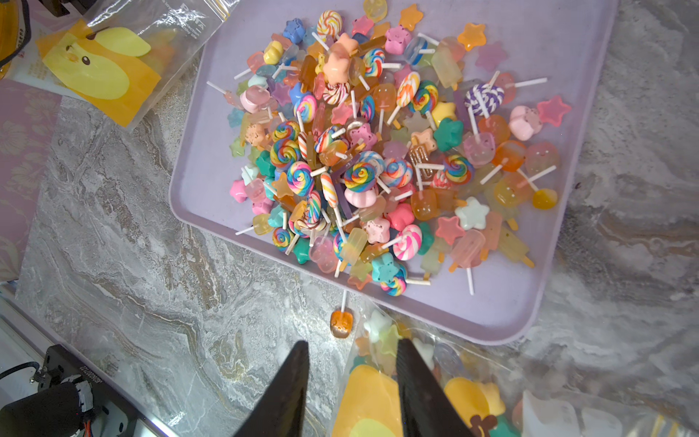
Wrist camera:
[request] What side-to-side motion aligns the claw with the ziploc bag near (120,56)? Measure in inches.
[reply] 10.1 in left.
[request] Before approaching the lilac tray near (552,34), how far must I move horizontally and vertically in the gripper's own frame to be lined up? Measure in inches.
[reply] 6.0 in right, 4.7 in up.
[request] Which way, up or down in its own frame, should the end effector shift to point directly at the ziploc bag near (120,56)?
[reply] Up.
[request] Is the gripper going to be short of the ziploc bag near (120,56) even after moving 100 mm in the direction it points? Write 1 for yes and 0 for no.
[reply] 1
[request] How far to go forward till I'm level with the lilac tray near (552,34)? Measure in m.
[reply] 0.164 m.
